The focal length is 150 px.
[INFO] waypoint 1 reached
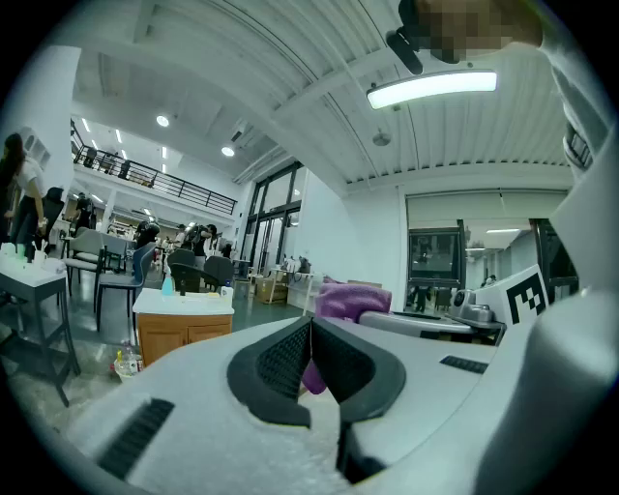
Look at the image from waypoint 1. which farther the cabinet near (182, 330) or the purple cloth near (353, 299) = The cabinet
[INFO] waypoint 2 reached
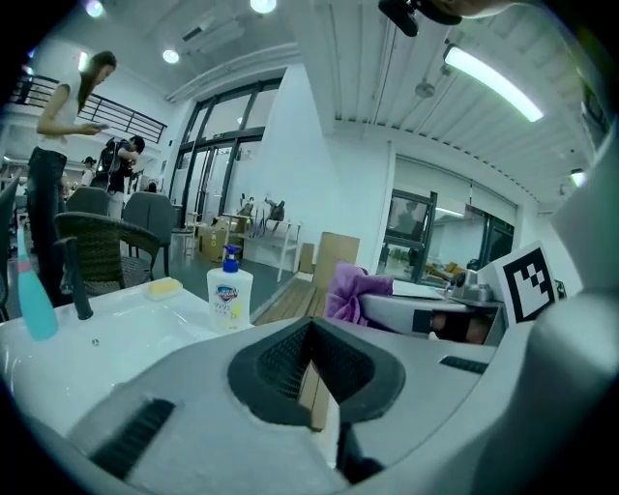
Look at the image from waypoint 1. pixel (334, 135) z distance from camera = 170 centimeters
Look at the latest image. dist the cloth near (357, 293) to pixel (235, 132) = 420 centimeters
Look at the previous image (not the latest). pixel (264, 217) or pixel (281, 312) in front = Pixel (281, 312)
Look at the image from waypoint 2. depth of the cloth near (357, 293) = 15 centimeters
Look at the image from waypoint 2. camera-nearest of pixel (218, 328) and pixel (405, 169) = Pixel (218, 328)
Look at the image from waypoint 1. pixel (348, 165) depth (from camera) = 232 centimeters
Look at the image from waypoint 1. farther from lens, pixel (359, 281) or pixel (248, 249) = Pixel (248, 249)
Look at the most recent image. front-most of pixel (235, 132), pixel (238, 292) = Pixel (238, 292)
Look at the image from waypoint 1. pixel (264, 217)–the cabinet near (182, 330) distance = 505 centimeters
